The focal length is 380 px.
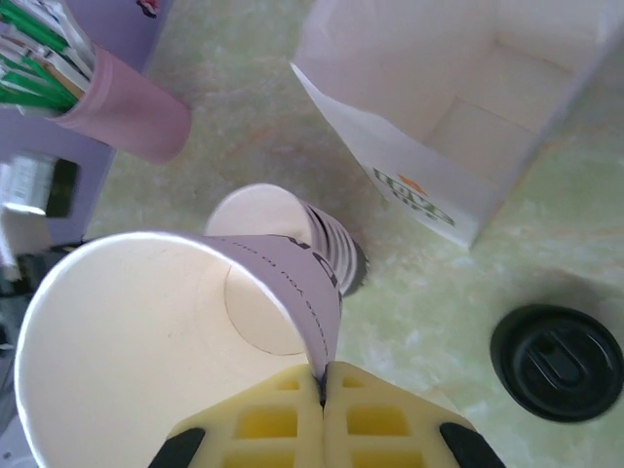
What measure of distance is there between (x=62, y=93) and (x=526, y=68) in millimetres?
506

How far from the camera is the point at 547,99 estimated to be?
382 millimetres

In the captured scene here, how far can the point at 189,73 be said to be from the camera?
57.6 cm

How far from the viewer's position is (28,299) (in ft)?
0.73

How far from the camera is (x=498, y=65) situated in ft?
1.33

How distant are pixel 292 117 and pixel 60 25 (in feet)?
0.88

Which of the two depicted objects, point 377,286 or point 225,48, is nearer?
point 377,286

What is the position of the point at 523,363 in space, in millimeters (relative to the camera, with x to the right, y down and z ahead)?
(161, 99, 291)

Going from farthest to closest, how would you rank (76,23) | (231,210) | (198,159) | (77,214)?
(77,214) > (198,159) > (76,23) > (231,210)

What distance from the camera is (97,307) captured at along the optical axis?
11.9 centimetres

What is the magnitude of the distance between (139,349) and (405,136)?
0.13m

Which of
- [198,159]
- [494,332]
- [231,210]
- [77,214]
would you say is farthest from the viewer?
[77,214]

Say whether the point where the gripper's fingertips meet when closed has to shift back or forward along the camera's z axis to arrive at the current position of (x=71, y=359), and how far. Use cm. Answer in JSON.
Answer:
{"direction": "forward", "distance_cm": 2.2}

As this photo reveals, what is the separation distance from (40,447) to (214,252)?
7.9cm

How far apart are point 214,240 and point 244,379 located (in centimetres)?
8.9

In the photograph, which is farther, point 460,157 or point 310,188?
point 310,188

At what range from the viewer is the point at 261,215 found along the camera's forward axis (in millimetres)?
277

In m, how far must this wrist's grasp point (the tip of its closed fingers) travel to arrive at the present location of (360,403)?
0.02

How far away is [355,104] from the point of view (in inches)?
10.17

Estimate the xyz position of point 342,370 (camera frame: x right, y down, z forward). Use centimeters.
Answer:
(0.6, 3.0, 8.5)

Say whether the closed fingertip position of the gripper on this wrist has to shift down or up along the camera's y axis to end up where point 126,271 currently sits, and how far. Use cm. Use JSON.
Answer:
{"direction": "up", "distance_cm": 2.5}

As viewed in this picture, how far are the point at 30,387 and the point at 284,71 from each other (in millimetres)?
484

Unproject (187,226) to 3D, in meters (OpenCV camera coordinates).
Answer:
(-0.178, -0.011, 0.531)

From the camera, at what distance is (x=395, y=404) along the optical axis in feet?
0.23

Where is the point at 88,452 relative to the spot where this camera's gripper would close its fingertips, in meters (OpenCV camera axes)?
(-0.071, 0.030, 0.021)

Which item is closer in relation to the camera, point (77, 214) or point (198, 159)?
point (198, 159)

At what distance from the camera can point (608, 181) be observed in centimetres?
35.2
